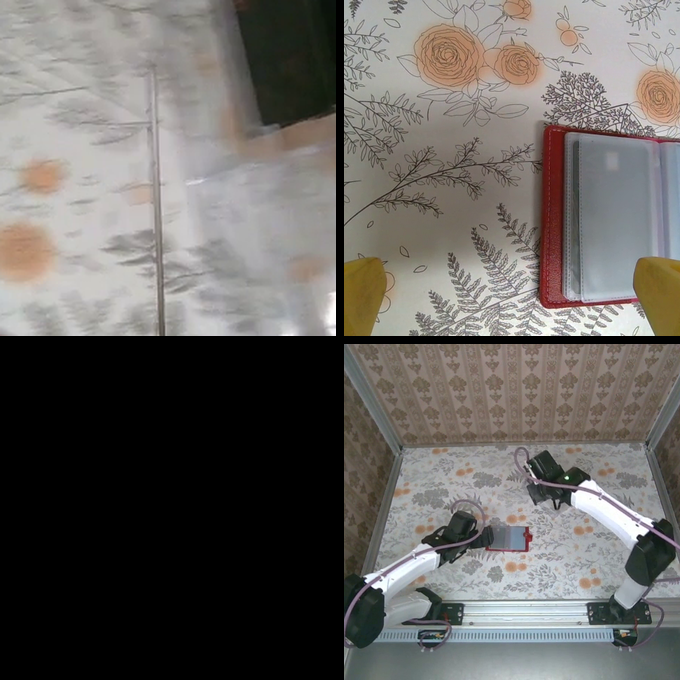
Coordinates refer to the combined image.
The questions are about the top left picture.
Q1. How far does the spot at column 144, row 8 lie from the point of view of this shot in inches?
A1. 12.1 inches

Q2. what is distance of the spot at column 83, row 17 to the camera
Use inches.
A2. 11.9 inches

Q3. Tell me how far it is between the spot at column 144, row 8 and the spot at column 28, row 178. Use inches.
A3. 4.3 inches

